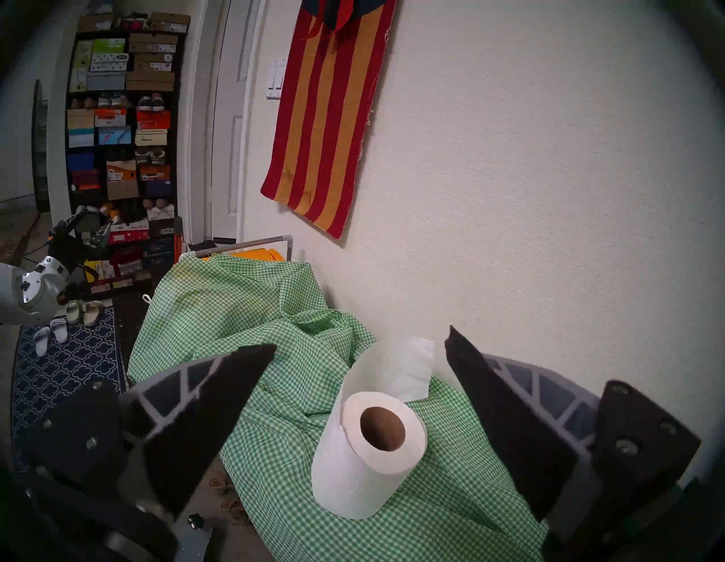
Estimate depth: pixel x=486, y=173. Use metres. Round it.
roughly 0.39 metres
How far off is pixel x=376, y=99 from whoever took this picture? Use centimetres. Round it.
roughly 51 centimetres
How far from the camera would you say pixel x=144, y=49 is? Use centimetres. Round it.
roughly 123 centimetres
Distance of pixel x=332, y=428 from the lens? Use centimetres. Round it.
roughly 25 centimetres
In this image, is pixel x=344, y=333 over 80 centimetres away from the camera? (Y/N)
N
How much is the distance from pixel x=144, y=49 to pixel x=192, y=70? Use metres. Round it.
roughly 0.41 metres
